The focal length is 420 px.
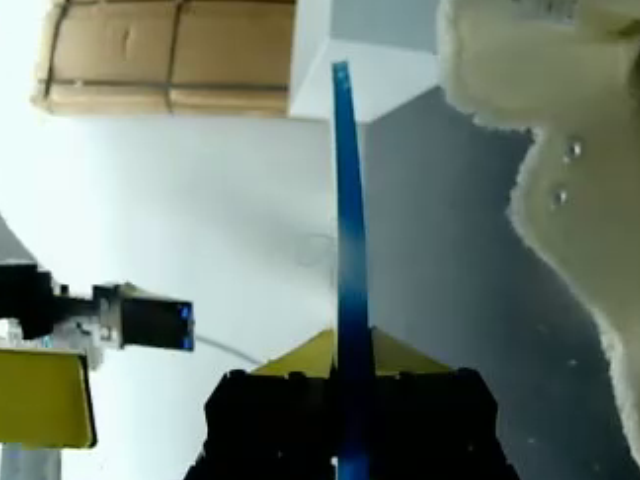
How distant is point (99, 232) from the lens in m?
1.46

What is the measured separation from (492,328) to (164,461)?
1.68m

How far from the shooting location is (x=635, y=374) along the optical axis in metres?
0.12

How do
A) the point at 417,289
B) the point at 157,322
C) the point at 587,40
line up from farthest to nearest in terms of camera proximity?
the point at 417,289
the point at 157,322
the point at 587,40

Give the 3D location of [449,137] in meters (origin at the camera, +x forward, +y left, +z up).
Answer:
(0.403, -0.131, 0.103)

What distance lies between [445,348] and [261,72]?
1.21 m

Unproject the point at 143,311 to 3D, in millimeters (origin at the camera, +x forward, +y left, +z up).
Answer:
(162, 73, -31)

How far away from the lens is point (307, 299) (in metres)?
1.58

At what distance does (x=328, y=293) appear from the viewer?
5.217 ft

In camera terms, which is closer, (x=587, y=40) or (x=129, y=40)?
(x=587, y=40)

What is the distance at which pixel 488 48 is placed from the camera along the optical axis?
0.12m

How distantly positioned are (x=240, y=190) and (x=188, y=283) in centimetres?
40.0

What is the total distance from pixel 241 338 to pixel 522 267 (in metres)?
1.40

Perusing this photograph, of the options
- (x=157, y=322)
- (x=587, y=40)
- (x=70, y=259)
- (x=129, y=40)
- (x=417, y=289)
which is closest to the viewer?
(x=587, y=40)

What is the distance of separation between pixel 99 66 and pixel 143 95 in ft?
0.74

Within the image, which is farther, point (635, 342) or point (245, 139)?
point (245, 139)

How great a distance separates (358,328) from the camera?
0.10 m

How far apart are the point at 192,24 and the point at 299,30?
909 mm

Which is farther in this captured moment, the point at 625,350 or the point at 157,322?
the point at 157,322

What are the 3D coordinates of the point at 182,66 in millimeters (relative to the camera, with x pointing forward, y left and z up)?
(1323, 492, 591)

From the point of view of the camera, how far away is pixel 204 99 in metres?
1.34

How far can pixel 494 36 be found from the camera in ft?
0.37

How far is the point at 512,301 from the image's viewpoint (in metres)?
0.30
